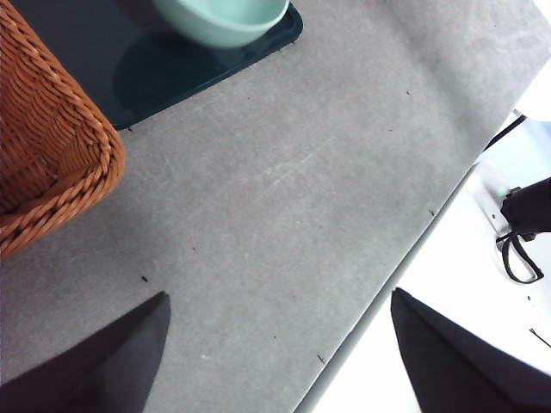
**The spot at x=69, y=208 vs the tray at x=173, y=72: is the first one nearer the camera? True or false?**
true

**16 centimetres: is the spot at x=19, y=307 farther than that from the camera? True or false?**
true

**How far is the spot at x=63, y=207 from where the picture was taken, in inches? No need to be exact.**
About 9 inches.

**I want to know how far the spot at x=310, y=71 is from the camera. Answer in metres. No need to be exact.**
The camera is 0.44 metres from the spot at x=310, y=71.

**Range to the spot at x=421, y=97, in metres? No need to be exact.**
It's roughly 0.51 metres from the lens.

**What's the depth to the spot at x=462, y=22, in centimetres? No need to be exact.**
About 63 centimetres.

